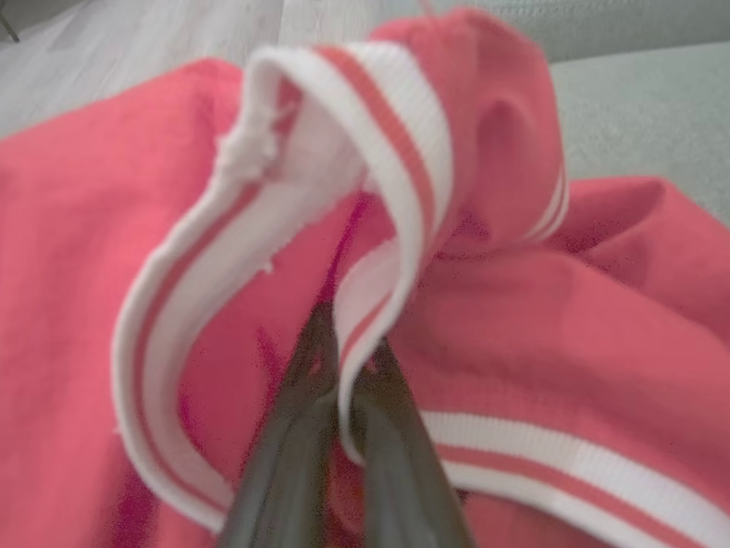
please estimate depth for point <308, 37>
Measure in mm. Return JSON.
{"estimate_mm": 1089}
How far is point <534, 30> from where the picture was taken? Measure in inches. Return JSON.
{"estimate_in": 14.7}
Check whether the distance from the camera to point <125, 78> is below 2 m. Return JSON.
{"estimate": true}
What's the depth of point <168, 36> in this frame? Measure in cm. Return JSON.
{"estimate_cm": 119.5}
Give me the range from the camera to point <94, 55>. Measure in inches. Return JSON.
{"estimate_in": 47.0}
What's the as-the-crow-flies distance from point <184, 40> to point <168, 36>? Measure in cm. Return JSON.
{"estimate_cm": 6.6}
